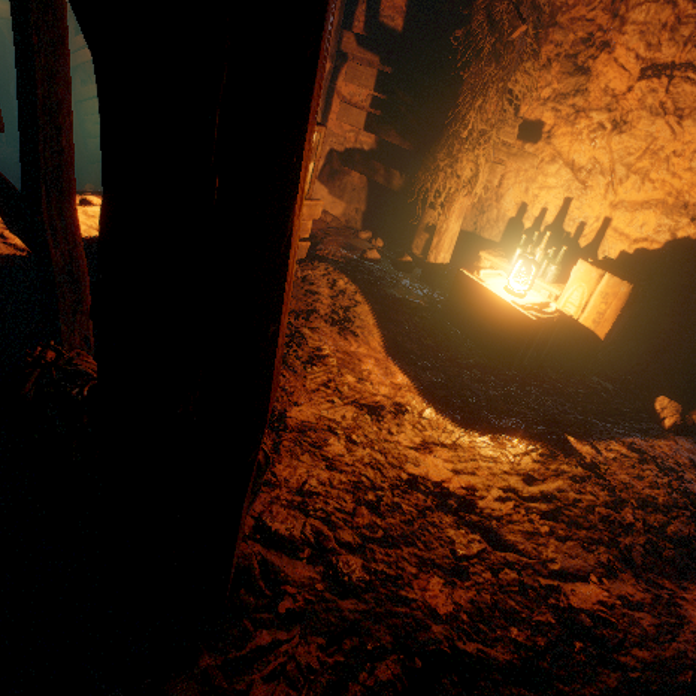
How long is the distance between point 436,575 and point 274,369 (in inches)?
67.7

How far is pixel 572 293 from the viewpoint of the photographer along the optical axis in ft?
15.6

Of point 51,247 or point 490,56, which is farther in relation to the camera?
point 490,56

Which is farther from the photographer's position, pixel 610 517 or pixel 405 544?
pixel 610 517

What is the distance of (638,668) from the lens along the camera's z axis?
2161mm

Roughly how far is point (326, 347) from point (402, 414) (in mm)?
910

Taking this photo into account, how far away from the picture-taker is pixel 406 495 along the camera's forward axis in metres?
2.94

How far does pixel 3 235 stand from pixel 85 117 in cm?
985

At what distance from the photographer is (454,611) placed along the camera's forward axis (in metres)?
2.36

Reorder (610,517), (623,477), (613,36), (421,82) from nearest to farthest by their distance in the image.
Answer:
(610,517), (623,477), (613,36), (421,82)

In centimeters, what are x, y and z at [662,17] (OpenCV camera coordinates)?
(278, -290, 411)

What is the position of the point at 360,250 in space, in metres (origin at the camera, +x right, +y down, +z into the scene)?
(0.20, -1.31, 6.50)

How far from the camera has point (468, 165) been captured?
209 inches

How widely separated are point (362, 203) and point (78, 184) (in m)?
9.96

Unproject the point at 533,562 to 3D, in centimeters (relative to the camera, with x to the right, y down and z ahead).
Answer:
(107, 123, 263)

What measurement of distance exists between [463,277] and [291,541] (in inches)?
134

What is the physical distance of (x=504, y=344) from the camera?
15.2 ft

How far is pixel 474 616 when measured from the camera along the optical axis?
7.69 feet

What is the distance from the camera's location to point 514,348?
14.9ft

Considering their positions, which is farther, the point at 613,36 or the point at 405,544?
the point at 613,36

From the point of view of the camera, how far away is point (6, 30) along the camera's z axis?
1391 centimetres

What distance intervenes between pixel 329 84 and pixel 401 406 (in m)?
5.02

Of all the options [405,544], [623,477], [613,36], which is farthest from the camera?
[613,36]
